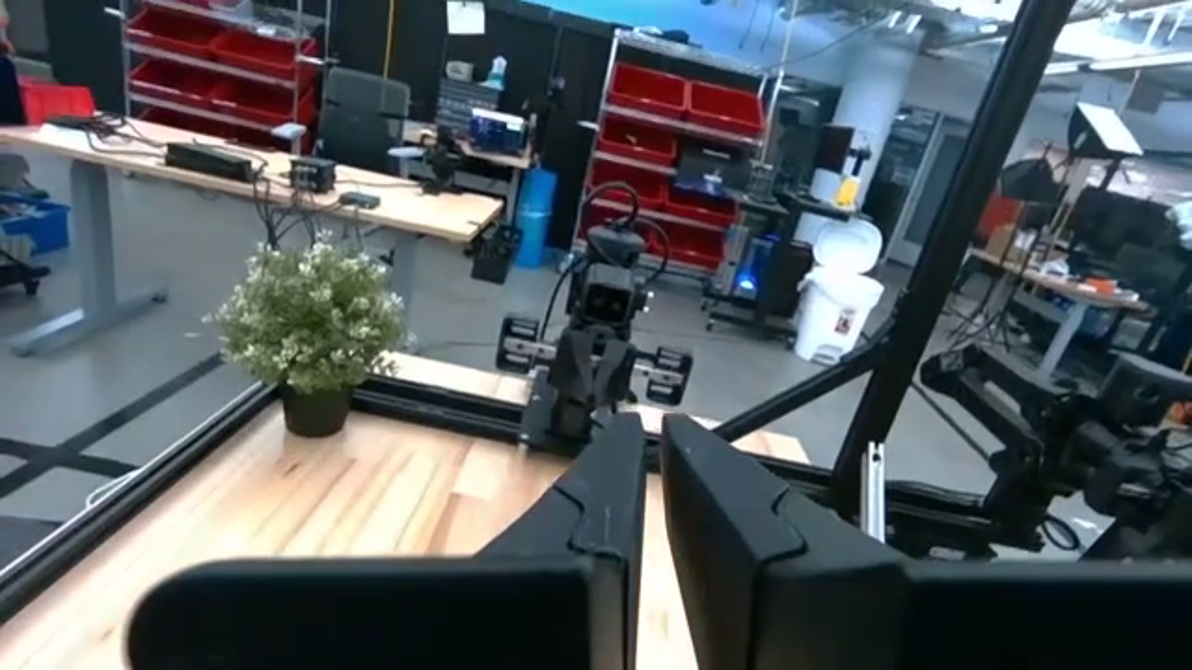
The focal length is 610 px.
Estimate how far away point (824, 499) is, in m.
0.78
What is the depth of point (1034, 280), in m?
4.45
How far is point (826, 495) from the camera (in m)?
0.78
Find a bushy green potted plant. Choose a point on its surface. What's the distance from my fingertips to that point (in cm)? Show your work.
Where the fingertips would meet: at (656, 445), depth ≈ 11.0 cm
Bushy green potted plant: at (308, 319), depth ≈ 60.0 cm
Forward = object depth − fingertip depth = 60.0 − 11.0 = 49.0 cm
Right of the fingertips ≈ -30.3 cm
Down from the fingertips ≈ -4.0 cm
Straight-line distance = √(forward² + right² + down²) = √(49.0² + (-30.3)² + (-4.0)²) = 57.8 cm
